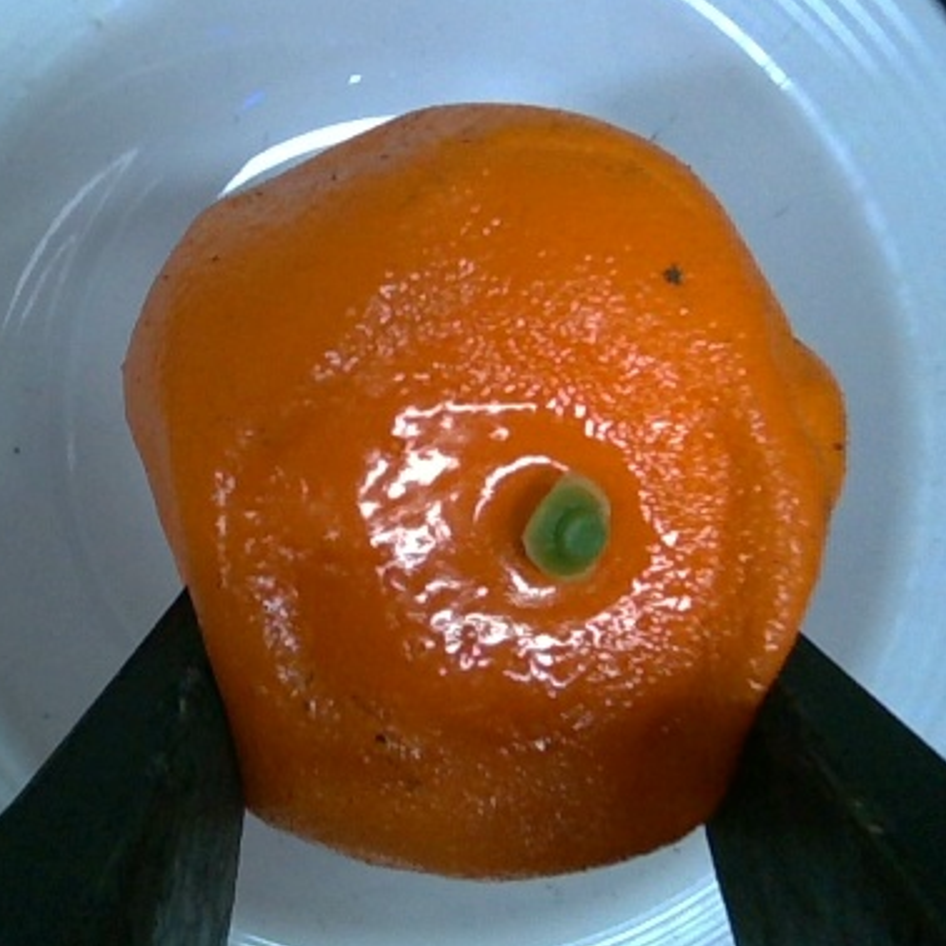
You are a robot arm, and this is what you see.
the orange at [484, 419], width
5.8 cm
